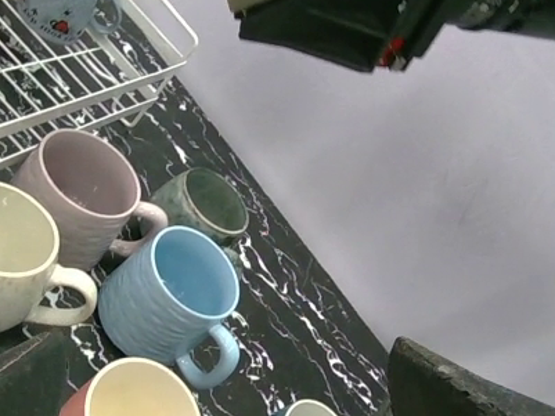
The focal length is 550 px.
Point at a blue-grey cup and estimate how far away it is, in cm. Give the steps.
Location: (162, 288)
Edge pixels: (129, 258), (236, 364)
Span in pixels = sqrt((236 - 129)^2 + (364 - 258)^2) = 151 px
Real span: about 12.4 cm
Depth = focal length * real span / span in pixels = 550 * 12.4 / 151 = 45.2 cm
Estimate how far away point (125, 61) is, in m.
0.656
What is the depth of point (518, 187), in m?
0.636
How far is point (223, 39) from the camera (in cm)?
77.9
